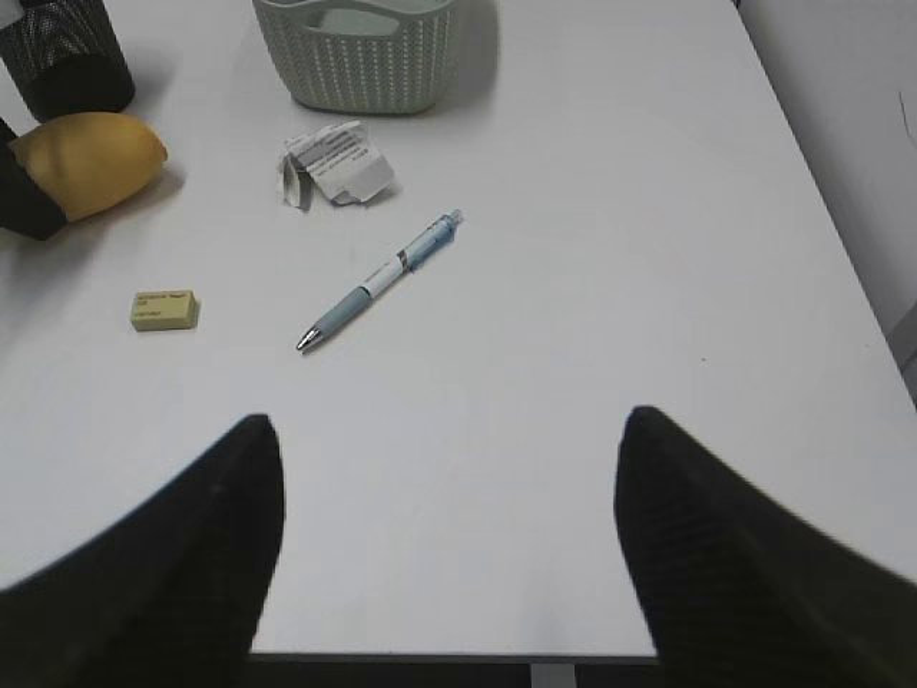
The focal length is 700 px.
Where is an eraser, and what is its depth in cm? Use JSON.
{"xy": [158, 308], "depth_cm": 40.3}
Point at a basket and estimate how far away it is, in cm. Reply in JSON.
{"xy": [348, 56], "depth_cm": 48.1}
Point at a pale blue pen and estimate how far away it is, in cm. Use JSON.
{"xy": [437, 235], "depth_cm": 44.8}
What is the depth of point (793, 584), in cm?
7.1
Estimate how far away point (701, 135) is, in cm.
52.8
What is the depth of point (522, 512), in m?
0.34
